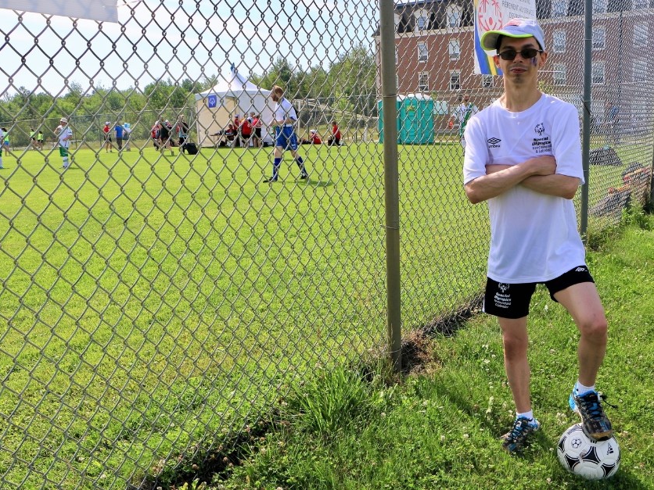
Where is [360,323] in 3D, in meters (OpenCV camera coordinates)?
(0.24, 0.57, 4.23)

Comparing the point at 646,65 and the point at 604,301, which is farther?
the point at 646,65

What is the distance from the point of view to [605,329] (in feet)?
8.39

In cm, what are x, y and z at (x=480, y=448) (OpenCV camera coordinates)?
(77, 102, 290)

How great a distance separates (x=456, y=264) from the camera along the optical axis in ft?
17.9

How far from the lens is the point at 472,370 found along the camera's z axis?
3617mm

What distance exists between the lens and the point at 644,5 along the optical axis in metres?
7.23

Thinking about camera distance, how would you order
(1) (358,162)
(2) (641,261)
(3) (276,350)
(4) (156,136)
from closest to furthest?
(4) (156,136) < (3) (276,350) < (2) (641,261) < (1) (358,162)

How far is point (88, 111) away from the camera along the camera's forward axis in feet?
6.72

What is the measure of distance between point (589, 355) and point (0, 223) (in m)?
8.46

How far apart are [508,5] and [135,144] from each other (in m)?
3.36

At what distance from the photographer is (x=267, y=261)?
6105 mm

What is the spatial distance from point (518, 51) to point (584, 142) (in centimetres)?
344

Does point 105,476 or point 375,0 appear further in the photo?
point 375,0

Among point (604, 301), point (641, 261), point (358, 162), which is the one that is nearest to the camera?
point (604, 301)

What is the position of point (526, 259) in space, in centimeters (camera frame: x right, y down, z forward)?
(93, 7, 271)

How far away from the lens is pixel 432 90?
4.20 metres

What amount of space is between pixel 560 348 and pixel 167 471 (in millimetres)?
2647

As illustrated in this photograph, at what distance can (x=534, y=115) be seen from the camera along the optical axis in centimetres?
265

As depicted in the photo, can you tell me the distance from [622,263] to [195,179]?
8.84 meters

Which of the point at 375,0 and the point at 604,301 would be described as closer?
the point at 375,0

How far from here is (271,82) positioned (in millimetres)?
2878

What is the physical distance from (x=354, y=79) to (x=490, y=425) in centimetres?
210
